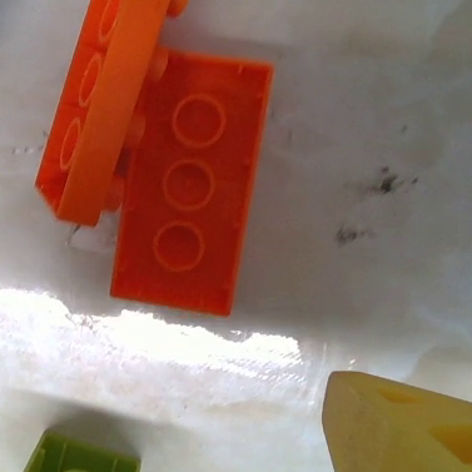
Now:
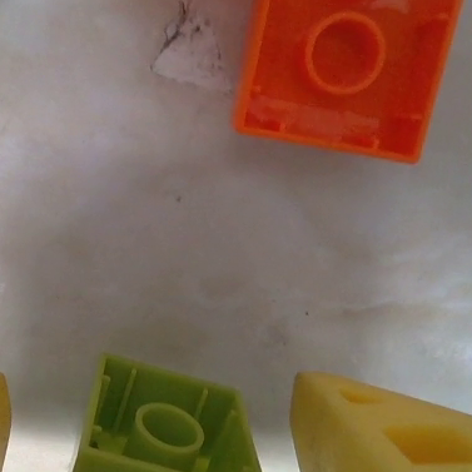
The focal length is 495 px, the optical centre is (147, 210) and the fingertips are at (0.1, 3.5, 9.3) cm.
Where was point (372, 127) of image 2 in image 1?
[199, 293]
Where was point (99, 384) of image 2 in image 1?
[34, 456]
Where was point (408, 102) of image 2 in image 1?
[221, 277]
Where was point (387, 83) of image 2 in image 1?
[207, 265]
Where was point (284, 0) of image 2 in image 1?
[138, 215]
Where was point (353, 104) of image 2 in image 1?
[186, 278]
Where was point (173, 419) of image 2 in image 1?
out of view
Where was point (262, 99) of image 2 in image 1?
[125, 276]
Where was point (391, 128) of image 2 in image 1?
[211, 294]
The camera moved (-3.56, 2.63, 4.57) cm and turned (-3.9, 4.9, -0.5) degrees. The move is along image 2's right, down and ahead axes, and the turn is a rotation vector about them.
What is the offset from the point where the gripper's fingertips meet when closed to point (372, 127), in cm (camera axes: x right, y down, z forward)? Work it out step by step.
Match in image 1: (199, 293)
Lens distortion: small
Corrected for the turn = (199, 293) rotated by (3.9, -4.9, 0.5) degrees = (156, 259)
Disparity in x = 156 - 372 = -216 px
Pixels from centre = 156 - 147 = 9 px
Depth = (focal length × move right - pixels from centre × move ahead) / disparity = (495 × (-3.56) - 9 × 4.57) / (-216) = (-1762.2 - 41.13) / (-216) = -1803.33 / (-216) = 8.3 cm
Right of the camera = (x - centre x) × depth / focal length = (372 - 147) × 8.3 / 495 = 3.8 cm
Down from the camera = (y - centre y) × depth / focal length = (127 - 210) × 8.3 / 495 = -1.4 cm
From the fingertips = (right, down, depth) - fingertips = (3.8, -1.4, 8.3) - (0.1, 3.5, 9.3) = (3.7, -4.9, -1.0) cm
Is that point where the fingertips would close? no
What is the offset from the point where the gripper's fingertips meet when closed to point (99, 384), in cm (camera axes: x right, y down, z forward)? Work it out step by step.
Match in image 1: (34, 456)
Lens distortion: small
Corrected for the turn = (34, 456) rotated by (3.9, -4.9, 0.5) degrees = (-9, 419)
Disparity in x = -9 - 99 = -108 px
Pixels from centre = -9 - 147 = -156 px
Depth = (focal length × move right - pixels from centre × move ahead) / disparity = (495 × (-3.56) - (-156) × 4.57) / (-108) = (-1762.2 - (-712.92)) / (-108) = -1049.28 / (-108) = 9.7 cm
Right of the camera = (x - centre x) × depth / focal length = (99 - 147) × 9.7 / 495 = -0.9 cm
Down from the camera = (y - centre y) × depth / focal length = (384 - 210) × 9.7 / 495 = 3.4 cm
From the fingertips = (right, down, depth) - fingertips = (-0.9, 3.4, 9.7) - (0.1, 3.5, 9.3) = (-1.0, -0.1, 0.4) cm
Is that point where the fingertips would close? yes
